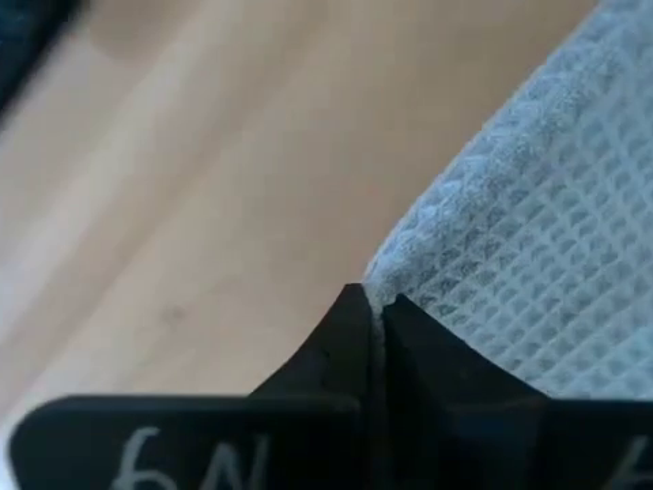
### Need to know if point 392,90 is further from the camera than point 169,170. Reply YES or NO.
NO.

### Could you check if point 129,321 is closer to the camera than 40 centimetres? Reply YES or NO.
YES.

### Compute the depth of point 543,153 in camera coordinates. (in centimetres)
I'd estimate 11.8 centimetres.

